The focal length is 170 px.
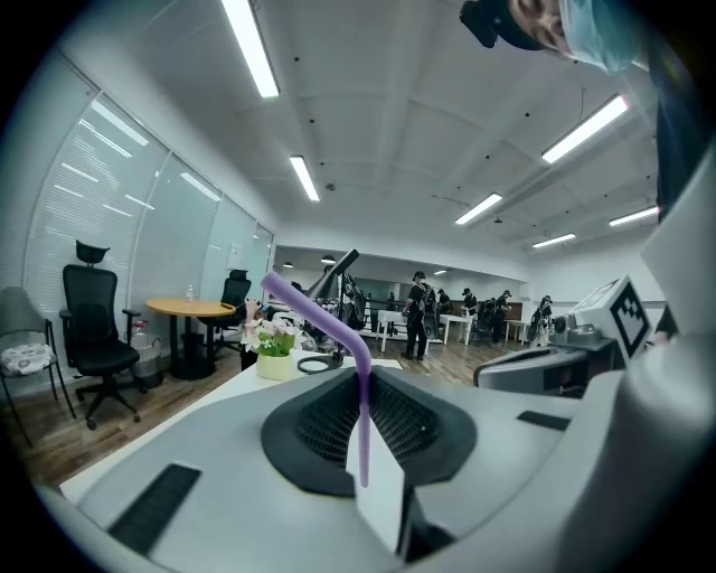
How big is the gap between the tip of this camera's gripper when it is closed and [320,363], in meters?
0.650

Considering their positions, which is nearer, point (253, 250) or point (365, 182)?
point (253, 250)

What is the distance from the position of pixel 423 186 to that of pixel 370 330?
3.815 meters

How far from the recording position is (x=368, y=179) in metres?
3.496

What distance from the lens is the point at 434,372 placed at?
2366mm

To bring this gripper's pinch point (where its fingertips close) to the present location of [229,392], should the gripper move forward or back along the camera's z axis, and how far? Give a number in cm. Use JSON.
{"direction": "forward", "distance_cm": 23.9}

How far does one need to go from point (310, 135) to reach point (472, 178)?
127.64 inches

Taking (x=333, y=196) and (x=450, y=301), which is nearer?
(x=333, y=196)

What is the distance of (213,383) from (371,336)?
3.421m

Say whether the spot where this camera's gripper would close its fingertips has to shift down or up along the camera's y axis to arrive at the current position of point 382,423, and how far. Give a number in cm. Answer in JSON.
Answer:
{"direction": "down", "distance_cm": 3.2}

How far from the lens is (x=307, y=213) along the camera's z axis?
13.694 feet

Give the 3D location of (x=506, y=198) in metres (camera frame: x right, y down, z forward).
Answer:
(3.367, -2.012, 2.918)

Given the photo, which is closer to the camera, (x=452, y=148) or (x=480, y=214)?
(x=452, y=148)

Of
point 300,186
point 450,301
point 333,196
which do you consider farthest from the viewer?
point 450,301

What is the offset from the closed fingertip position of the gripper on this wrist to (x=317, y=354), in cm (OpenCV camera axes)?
(-21.2, 27.4, 65.2)

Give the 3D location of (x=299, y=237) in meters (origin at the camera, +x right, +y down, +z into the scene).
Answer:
(-1.574, -1.248, 4.163)

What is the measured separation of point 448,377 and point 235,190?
14.983 ft

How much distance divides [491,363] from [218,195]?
3313 mm

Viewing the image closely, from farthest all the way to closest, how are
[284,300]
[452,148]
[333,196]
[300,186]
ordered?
[333,196], [300,186], [452,148], [284,300]

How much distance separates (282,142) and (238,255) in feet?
7.240

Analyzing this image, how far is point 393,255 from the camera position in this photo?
4200 millimetres

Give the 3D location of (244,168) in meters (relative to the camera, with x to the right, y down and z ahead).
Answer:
(-2.075, -2.115, 2.330)

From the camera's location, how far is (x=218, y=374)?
56.66 inches

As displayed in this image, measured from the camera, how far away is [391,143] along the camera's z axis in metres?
2.457

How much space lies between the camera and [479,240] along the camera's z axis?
13.994 feet

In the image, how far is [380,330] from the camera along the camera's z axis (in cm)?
435.0

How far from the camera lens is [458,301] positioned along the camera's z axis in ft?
15.864
